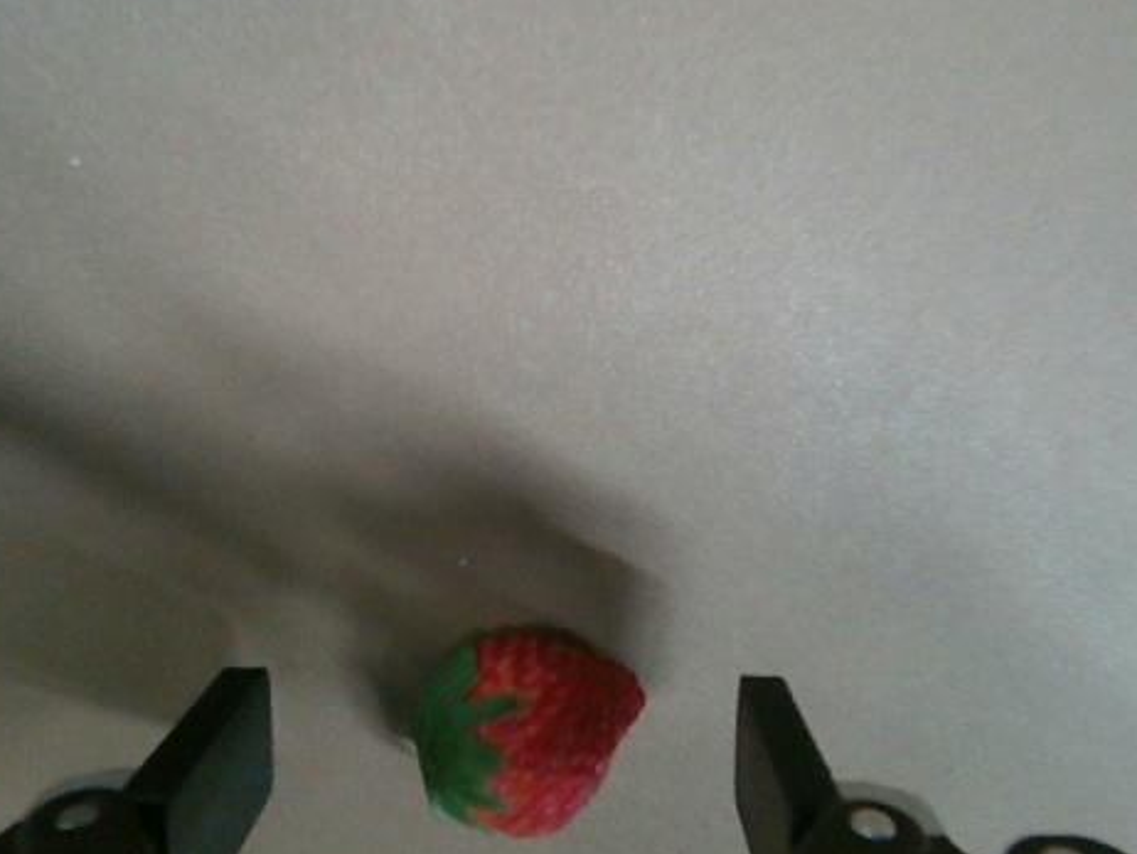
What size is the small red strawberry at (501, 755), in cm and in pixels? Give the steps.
True size ≈ 3.5 cm
Edge pixels: (465, 821), (568, 634)
Size in the image = √((568 − 465)² + (821 − 634)²) = 213 px
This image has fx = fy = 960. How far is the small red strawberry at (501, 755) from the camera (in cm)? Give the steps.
Depth = focal length × true size / size in the image = 960 × 3.5 / 213 = 15.8 cm
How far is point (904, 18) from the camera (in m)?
0.149
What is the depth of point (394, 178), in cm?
14.1
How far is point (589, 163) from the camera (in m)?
0.145
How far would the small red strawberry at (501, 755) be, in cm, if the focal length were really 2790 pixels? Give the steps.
Depth = focal length × true size / size in the image = 2790 × 3.5 / 213 = 45.8 cm
